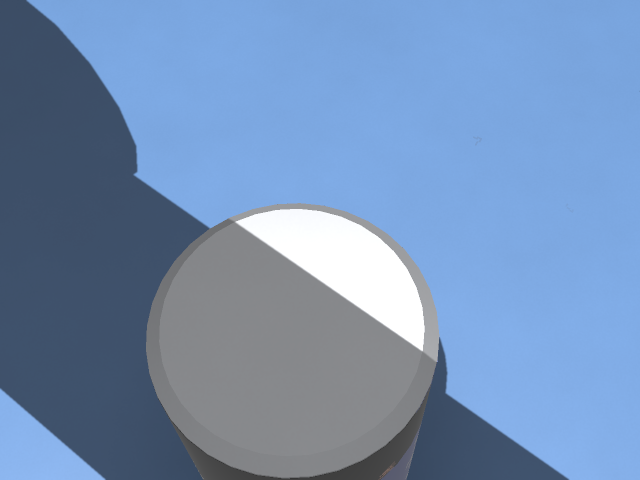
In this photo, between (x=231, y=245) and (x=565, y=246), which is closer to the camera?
(x=231, y=245)

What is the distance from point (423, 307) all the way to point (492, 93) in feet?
0.615

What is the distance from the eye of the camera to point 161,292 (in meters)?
0.242

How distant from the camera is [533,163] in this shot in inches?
15.09

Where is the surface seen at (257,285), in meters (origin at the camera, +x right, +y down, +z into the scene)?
(-0.016, 0.012, 0.240)

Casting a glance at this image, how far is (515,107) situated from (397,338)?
0.193 metres

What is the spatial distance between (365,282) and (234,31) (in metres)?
0.212

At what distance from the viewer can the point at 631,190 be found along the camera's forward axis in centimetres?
37.7

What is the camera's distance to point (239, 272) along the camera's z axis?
241 millimetres

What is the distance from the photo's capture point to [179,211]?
0.376 m

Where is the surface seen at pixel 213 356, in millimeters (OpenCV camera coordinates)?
(-26, 29, 231)

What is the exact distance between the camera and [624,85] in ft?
1.313

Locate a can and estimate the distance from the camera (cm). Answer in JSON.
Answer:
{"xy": [294, 347], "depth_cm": 23.2}

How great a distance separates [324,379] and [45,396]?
154 mm

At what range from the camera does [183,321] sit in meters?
0.235

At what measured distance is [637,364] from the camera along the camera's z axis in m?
0.343

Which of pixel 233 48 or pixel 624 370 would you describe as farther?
pixel 233 48

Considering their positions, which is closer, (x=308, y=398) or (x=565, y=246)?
(x=308, y=398)
